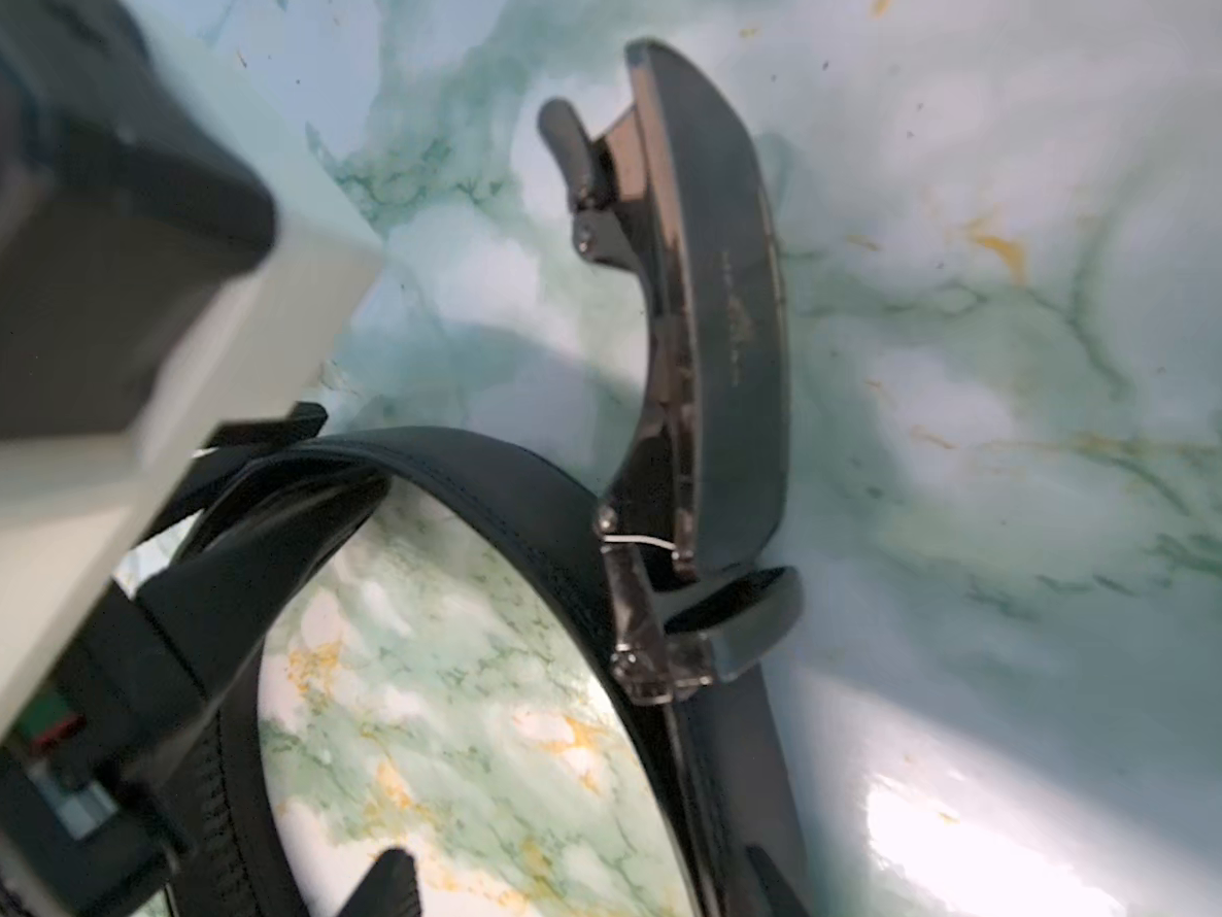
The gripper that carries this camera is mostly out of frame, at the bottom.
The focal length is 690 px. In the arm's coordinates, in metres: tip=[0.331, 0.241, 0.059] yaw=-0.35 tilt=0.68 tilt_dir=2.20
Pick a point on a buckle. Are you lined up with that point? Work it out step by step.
Buckle: pixel (726, 316)
Going straight down, the gripper lands at: (694, 745)
Gap right in the image: about 0.017 m
Gap up in the image: about 0.072 m
Image right, in the arm's axes = (cos(yaw), sin(yaw)) = (cos(-0.35), sin(-0.35)) = (0.939, -0.343)
Image up, in the arm's axes = (-sin(yaw), cos(yaw)) = (0.343, 0.939)
Move = gap right * image right + gap up * image up = 0.017 * (0.939, -0.343) + 0.072 * (0.343, 0.939) = (0.041, 0.062) m
New position = tip + move = (0.331, 0.241) + (0.041, 0.062) = (0.372, 0.303) m
Distance to move = sqrt(0.041^2 + 0.062^2) = 0.074 m
Lined up (within 0.02 m)? 0.074 >= 0.02, so no
